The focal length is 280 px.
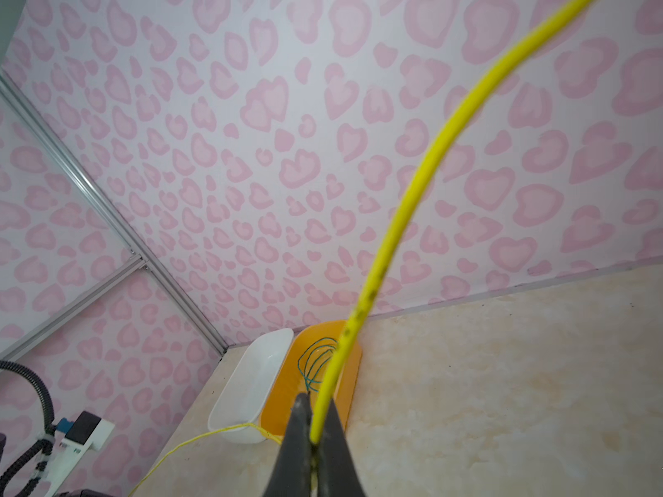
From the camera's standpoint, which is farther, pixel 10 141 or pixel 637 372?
pixel 10 141

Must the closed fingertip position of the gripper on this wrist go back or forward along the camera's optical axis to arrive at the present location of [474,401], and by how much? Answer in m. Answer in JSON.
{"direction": "forward", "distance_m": 0.326}

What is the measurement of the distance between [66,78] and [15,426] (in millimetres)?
740

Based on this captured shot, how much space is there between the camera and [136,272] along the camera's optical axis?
81.5cm

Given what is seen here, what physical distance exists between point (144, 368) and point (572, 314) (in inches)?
38.97

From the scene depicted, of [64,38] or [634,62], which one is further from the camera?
[64,38]

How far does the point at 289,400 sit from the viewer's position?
1.877 ft

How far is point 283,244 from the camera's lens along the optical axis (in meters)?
0.69

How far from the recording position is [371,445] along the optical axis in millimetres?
438

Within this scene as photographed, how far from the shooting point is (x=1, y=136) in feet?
2.08

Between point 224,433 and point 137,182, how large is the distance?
63.0 cm

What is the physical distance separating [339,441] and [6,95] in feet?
3.56

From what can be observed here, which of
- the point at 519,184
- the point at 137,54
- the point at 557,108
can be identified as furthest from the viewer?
the point at 137,54

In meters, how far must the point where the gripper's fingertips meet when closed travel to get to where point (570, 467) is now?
0.39

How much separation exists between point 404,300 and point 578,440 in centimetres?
35.7

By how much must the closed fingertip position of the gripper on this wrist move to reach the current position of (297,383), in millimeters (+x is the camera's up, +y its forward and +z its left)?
(-228, 512, 69)

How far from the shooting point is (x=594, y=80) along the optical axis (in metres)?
0.40

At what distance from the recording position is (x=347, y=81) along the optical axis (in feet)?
1.57

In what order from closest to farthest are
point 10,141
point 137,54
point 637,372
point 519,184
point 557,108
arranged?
point 637,372, point 557,108, point 519,184, point 137,54, point 10,141

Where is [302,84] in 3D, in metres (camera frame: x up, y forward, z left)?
(0.277, 0.501, 0.055)

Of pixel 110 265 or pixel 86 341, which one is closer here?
pixel 86 341

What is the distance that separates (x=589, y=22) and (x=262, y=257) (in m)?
0.68

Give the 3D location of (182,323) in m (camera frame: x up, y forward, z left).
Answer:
(-0.235, 0.890, 0.501)

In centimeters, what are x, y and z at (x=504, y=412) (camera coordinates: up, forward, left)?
(-20.7, 39.1, -23.0)

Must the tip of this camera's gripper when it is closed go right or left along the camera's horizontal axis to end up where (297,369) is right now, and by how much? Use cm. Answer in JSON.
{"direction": "left", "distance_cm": 7.1}

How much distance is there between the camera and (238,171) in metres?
0.62

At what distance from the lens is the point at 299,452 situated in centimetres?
6.7
